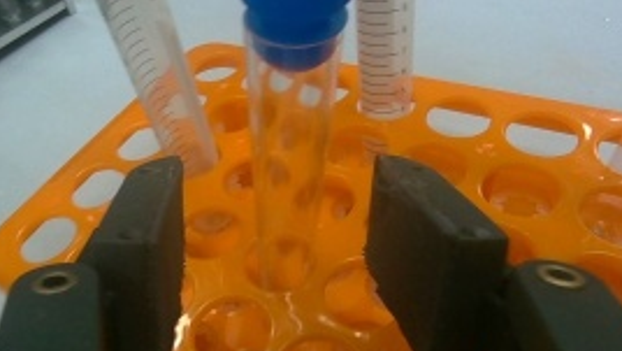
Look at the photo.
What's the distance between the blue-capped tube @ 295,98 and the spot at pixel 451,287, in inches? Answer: Roughly 1.4 inches in a straight line.
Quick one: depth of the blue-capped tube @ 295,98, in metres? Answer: The camera is 0.079 metres from the blue-capped tube @ 295,98.
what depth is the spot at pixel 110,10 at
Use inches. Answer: Estimated at 4.7 inches.
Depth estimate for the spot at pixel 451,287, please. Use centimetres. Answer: Looks like 7.7 centimetres.
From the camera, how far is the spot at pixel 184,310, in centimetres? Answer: The camera is 11.9 centimetres from the spot at pixel 184,310.
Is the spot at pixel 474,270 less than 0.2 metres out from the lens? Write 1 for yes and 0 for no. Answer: 1
